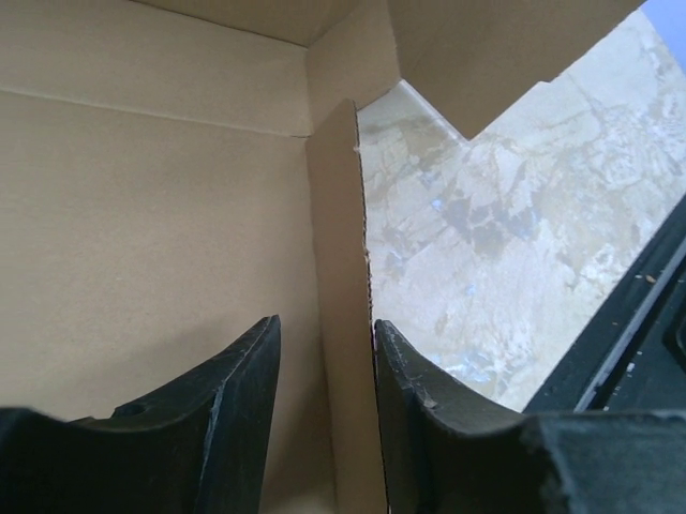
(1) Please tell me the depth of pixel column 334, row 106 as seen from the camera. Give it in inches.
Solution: 8.3 inches
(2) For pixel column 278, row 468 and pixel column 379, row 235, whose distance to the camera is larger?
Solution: pixel column 379, row 235
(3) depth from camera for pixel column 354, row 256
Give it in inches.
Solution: 6.9 inches
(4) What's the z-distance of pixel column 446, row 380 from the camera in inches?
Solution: 3.6 inches
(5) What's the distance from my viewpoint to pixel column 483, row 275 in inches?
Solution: 9.8 inches
